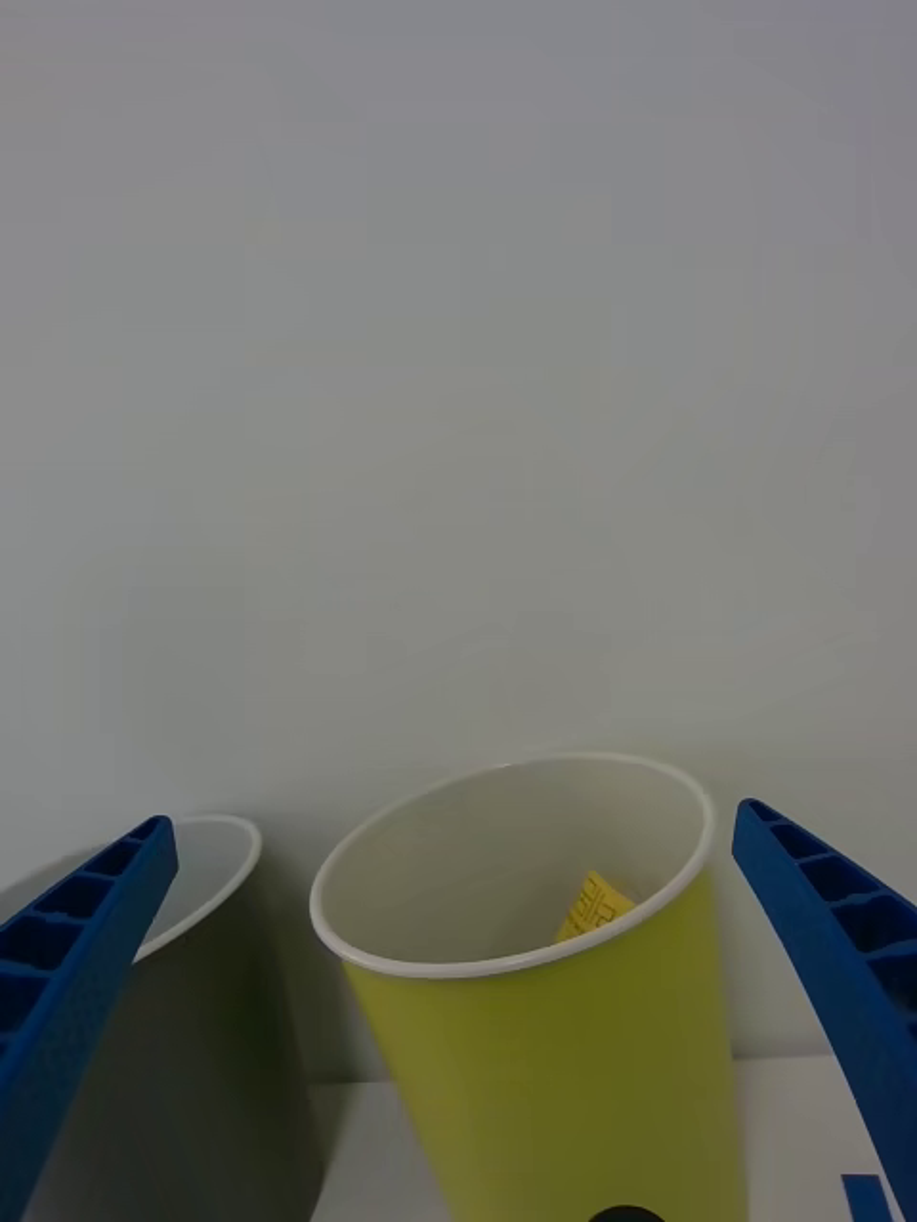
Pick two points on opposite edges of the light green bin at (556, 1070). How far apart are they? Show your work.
True span ≈ 16.6 cm
Edge pixels: (364, 1011), (722, 982)
Span in the image = sqrt((722 - 364)^2 + (1011 - 982)^2) = 359 px
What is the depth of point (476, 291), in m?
0.41
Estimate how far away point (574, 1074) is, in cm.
30.4
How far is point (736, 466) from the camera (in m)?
0.41
